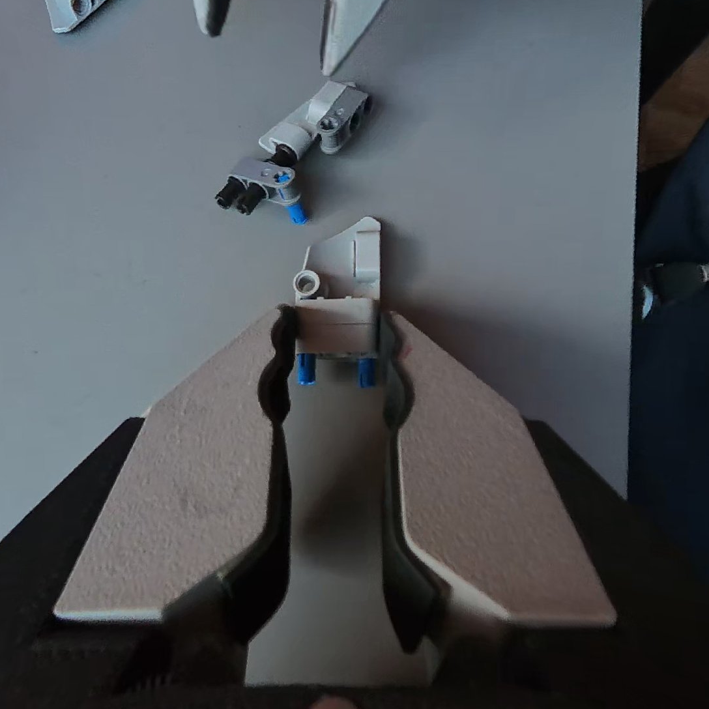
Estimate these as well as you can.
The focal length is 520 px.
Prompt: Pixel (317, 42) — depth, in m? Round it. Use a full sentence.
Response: Pixel (317, 42) lies at roughly 0.18 m from the camera.

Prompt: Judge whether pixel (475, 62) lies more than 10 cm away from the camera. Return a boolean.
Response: true

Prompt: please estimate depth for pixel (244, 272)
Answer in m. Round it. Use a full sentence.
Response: Pixel (244, 272) lies at roughly 0.16 m from the camera.

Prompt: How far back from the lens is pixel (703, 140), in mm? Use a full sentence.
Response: In camera coordinates, pixel (703, 140) has a depth of 252 mm.

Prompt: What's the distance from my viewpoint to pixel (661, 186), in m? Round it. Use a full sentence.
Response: The estimated depth of pixel (661, 186) from the camera is 0.27 m.

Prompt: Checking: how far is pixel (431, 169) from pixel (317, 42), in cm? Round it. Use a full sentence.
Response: Between pixel (431, 169) and pixel (317, 42), the distance is 6 cm.

